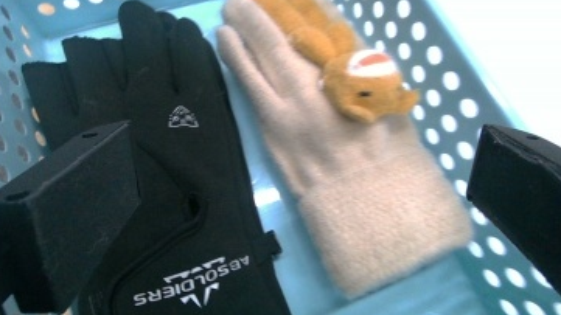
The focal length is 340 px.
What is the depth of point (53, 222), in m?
0.061
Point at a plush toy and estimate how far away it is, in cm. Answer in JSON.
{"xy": [365, 92], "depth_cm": 15.8}
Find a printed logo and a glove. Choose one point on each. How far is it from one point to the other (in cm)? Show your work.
Printed logo: pixel (191, 284), depth ~ 14.2 cm
Glove: pixel (383, 210), depth ~ 15.9 cm
Offset in the image plane ~ 9.0 cm
Depth offset = 15.9 - 14.2 = 1.7 cm
Straight-line distance = sqrt(offset in the image plane**2 + depth offset**2) = sqrt(9.0**2 + 1.7**2) = 9.2 cm
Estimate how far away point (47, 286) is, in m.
0.060
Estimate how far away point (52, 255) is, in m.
0.061
